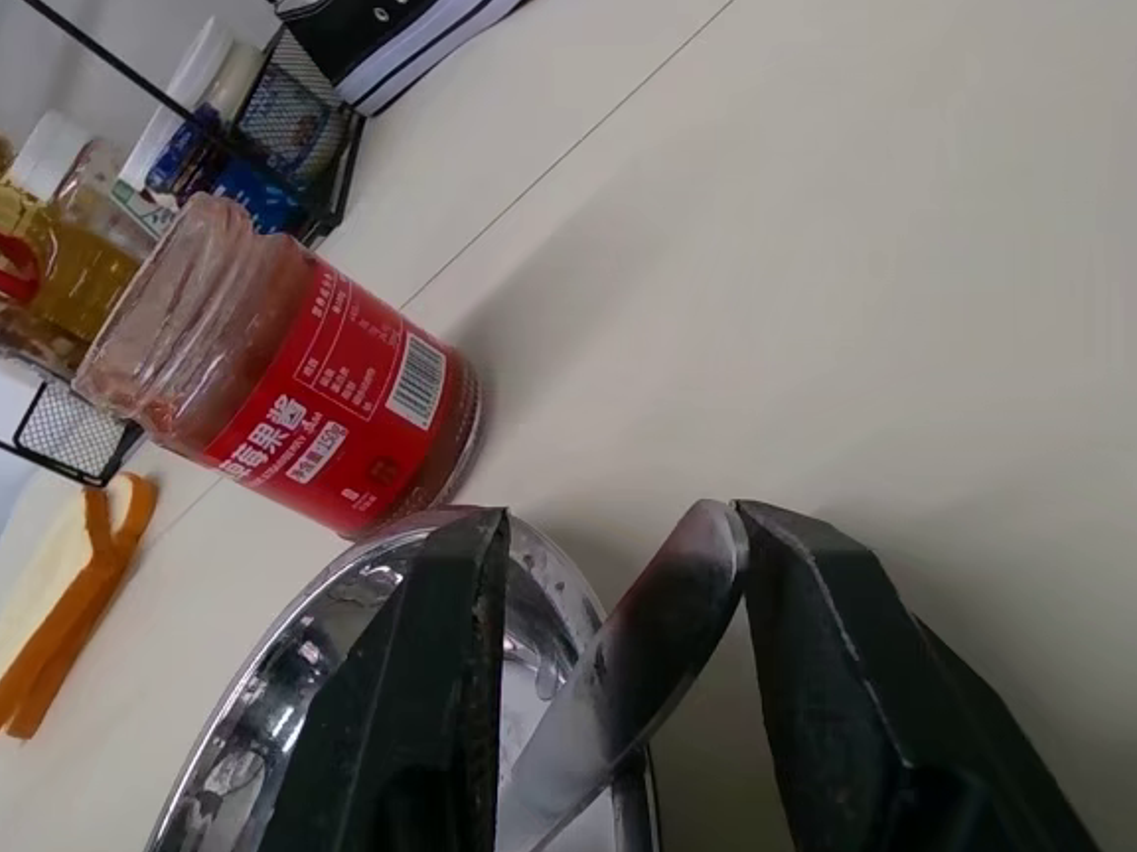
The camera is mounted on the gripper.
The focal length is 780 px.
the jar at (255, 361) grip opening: 5.5 centimetres
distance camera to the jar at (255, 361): 17.1 centimetres
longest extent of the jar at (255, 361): 8.6 centimetres
